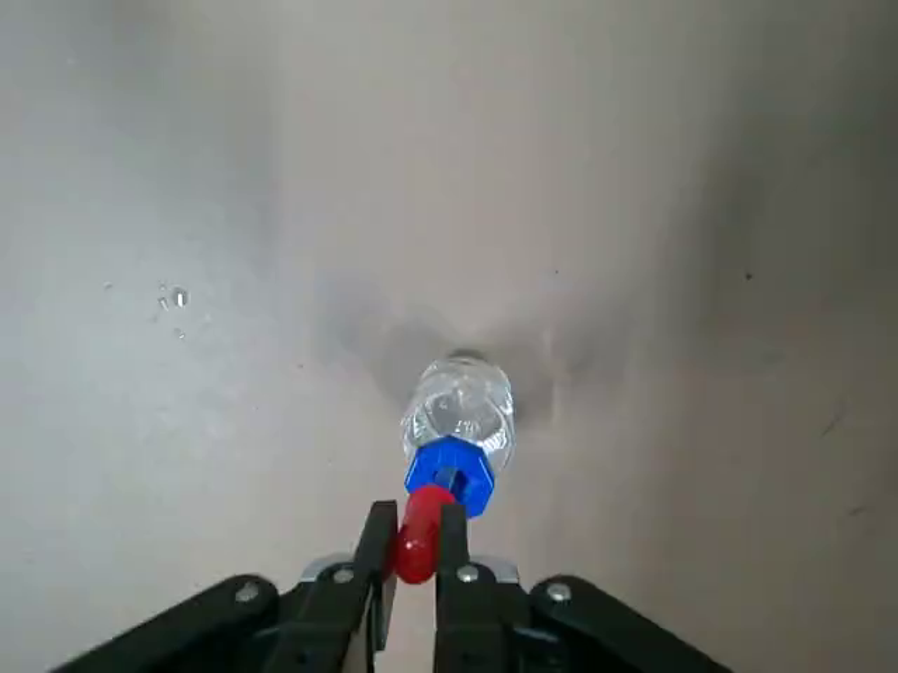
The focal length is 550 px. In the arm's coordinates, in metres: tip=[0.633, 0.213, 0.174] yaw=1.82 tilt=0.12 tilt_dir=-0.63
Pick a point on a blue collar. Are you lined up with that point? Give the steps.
Blue collar: pixel (452, 474)
Going straight down, the gripper lands at: (444, 445)
Gap right in the picture ≈ 0.004 m
Gap up in the picture ≈ -0.010 m
Picture right, in the arm's axes = (cos(yaw), sin(yaw)) = (cos(1.82), sin(1.82)) = (-0.247, 0.969)
Picture up, in the arm's axes = (-sin(yaw), cos(yaw)) = (-0.969, -0.247)
Move = gap right × picture right + gap up × picture up = 0.004 × (-0.247, 0.969) + (-0.010) × (-0.969, -0.247) = (0.009, 0.006) m
Goal = tip + move = (0.633, 0.213) + (0.009, 0.006) = (0.642, 0.219) m
Distance to move = √(0.009² + 0.006²) = 0.011 m
Lined up (within 0.02 m)? 0.011 < 0.02, so yes
